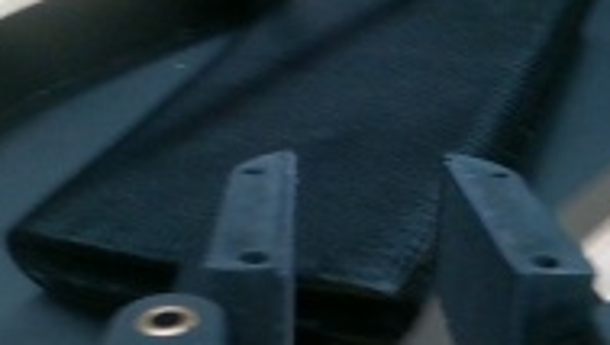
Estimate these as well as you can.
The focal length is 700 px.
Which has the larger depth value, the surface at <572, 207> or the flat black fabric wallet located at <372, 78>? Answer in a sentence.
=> It's the flat black fabric wallet located at <372, 78>.
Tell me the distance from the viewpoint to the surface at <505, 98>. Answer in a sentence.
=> The depth is 7.4 inches.
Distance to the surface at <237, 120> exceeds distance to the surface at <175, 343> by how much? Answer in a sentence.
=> My estimate is 4.7 inches.
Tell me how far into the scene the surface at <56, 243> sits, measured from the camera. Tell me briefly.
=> 6.0 inches.
